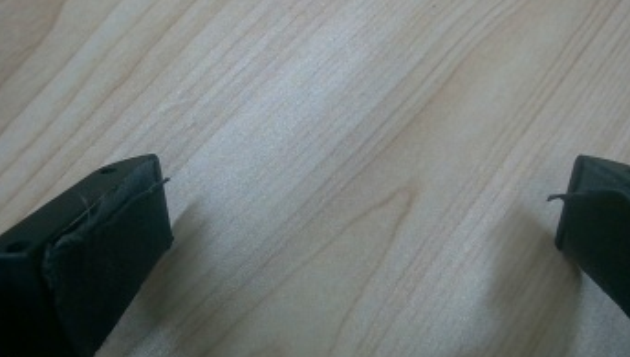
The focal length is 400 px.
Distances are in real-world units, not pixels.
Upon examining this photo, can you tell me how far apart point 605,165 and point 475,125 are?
0.038 meters

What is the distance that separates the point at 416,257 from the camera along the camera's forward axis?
9.4 cm

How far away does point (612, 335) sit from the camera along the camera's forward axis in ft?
0.283

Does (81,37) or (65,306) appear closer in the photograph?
(65,306)

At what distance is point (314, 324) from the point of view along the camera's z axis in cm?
9.0

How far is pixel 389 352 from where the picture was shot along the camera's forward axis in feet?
0.285

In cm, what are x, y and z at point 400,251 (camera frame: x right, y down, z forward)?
(2.1, 1.8, 9.5)

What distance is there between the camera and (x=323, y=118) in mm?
109

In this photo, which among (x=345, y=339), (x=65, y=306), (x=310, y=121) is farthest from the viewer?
(x=310, y=121)

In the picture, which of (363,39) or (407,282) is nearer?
(407,282)

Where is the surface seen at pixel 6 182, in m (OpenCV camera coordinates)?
(-0.079, 0.001, 0.105)

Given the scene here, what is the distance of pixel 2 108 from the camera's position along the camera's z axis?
11.4 cm

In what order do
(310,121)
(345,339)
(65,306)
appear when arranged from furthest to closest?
(310,121)
(345,339)
(65,306)

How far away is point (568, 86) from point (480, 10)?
0.117 ft

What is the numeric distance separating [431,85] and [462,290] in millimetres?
57

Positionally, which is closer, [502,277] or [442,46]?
[502,277]

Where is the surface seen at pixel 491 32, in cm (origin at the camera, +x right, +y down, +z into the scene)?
(5.4, -4.5, 11.8)

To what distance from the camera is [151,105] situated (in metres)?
0.112

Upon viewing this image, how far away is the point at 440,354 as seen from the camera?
86mm

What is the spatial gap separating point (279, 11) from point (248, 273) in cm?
8.0

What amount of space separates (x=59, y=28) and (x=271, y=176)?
8.4 cm

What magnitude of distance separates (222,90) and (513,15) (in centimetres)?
9.2

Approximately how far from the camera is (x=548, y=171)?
101 millimetres
